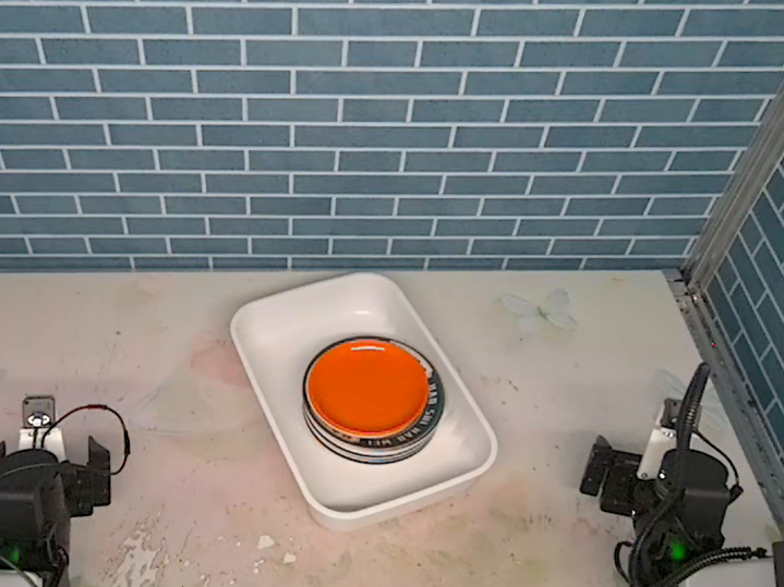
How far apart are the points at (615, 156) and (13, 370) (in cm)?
89.9
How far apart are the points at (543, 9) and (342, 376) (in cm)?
51.0
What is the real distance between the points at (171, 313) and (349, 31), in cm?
47.7
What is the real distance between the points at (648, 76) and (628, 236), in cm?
29.0
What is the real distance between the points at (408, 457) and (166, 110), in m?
0.555
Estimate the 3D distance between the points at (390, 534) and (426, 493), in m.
0.080
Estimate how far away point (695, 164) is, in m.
1.135
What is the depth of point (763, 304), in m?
1.124
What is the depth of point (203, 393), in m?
1.110
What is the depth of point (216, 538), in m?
0.957
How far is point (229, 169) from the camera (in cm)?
113.6
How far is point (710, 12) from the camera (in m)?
0.962
